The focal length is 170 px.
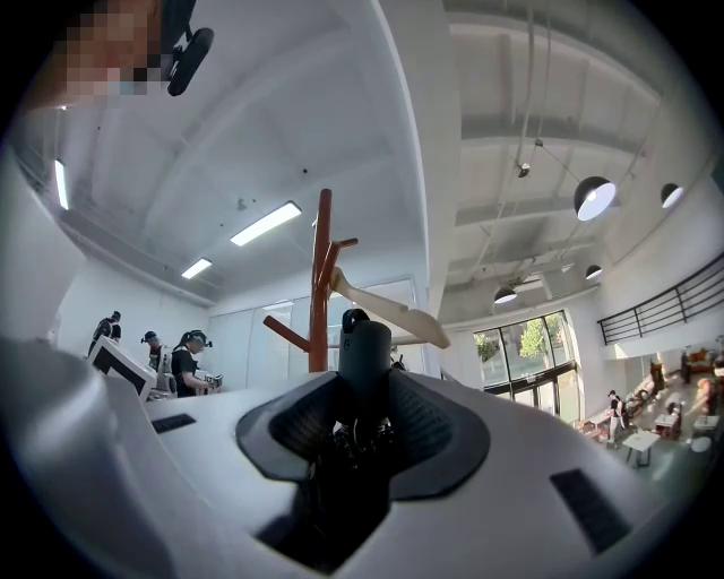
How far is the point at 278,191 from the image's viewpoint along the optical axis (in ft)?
7.64

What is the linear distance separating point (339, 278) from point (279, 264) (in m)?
3.65

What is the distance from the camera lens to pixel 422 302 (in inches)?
84.16

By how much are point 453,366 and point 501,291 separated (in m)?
2.28

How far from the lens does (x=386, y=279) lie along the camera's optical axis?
2.44 m

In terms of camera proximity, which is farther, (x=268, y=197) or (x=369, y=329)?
(x=268, y=197)

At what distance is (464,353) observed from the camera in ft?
13.27

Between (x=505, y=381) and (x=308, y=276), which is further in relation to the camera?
(x=505, y=381)

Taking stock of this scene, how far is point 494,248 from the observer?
327.1 cm

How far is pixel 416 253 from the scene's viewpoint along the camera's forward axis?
244.1 centimetres

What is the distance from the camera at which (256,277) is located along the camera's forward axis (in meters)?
3.63

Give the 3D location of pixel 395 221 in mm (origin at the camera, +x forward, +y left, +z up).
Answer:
(2831, -548, 1166)

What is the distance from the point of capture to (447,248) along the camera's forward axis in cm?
138.5

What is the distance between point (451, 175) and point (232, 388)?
461.3 cm

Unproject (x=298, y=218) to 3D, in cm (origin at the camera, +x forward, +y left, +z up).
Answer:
(279.5, 116.3, 122.8)

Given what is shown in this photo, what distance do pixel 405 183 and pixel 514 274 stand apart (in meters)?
3.90

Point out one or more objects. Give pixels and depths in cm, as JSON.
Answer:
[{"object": "coat stand", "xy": [320, 283], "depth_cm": 30.2}, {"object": "umbrella handle", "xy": [365, 351], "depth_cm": 10.2}]

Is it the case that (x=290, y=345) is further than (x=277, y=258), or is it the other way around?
(x=277, y=258)
